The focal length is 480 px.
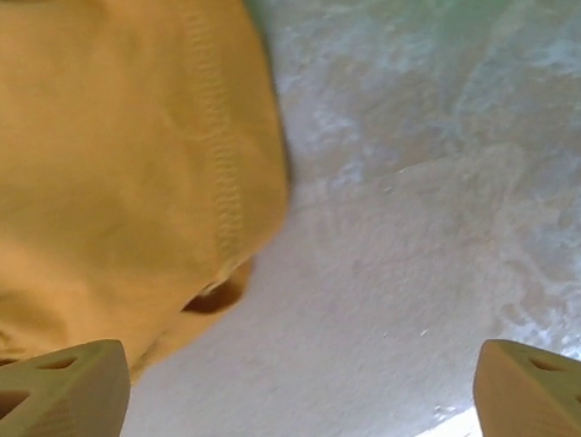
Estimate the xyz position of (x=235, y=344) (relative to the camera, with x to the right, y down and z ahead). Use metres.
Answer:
(-0.018, 0.042, 0.163)

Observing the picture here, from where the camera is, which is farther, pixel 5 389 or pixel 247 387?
pixel 247 387

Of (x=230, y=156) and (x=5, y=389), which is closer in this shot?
(x=5, y=389)

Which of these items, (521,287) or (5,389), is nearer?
(5,389)

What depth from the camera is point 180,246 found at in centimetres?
13.9

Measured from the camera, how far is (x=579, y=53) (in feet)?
0.384

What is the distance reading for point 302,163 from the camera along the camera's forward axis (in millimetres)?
144

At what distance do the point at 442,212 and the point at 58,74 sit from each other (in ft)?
0.408

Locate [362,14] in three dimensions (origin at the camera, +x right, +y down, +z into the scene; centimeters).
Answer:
(2.0, -5.7, 13.1)

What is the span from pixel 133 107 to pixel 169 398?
10.2cm

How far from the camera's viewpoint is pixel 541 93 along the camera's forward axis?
0.121 meters

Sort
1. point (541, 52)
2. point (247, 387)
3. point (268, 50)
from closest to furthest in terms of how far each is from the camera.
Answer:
point (541, 52)
point (268, 50)
point (247, 387)

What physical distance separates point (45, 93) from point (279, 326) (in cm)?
10.4

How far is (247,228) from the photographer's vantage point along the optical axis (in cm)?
13.8

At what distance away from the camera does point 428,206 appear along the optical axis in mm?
136

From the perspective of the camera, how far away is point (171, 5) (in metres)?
0.137

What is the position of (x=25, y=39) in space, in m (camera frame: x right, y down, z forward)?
(-0.082, -0.055, 0.147)

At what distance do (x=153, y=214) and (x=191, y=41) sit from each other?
0.052 metres

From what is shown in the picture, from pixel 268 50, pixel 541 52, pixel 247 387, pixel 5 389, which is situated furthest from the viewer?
pixel 247 387

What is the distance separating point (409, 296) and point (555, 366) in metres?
0.063

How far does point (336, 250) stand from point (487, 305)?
4.5 centimetres

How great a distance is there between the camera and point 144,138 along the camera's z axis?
145mm

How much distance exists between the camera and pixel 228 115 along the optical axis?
14.0 cm
